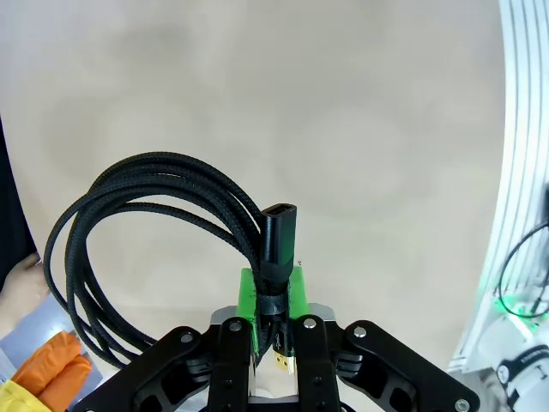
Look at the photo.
<question>From the viewpoint of this shot, is the black plug at (x=279, y=235) under 70 millimetres away? Yes or no?</question>
<answer>No</answer>
<question>How far into the scene is the surface at (x=95, y=130), counting from the camera? A rough figure will do. Reply in plain English.</question>
<answer>Maybe 285 millimetres.</answer>
<question>Tell me: the surface at (x=226, y=86) or the surface at (x=513, y=104), which is nearer the camera? Reply in plain English.</question>
<answer>The surface at (x=226, y=86) is closer to the camera.</answer>
<question>Could you figure out which of the surface at (x=159, y=167) and the surface at (x=14, y=154) is farther away? Reply in plain English.</question>
<answer>That would be the surface at (x=14, y=154).</answer>
<question>Compute the depth of the surface at (x=314, y=142) in camera coordinates. A rough figure will do. Reply in plain English.</question>
<answer>Roughly 277 millimetres.</answer>
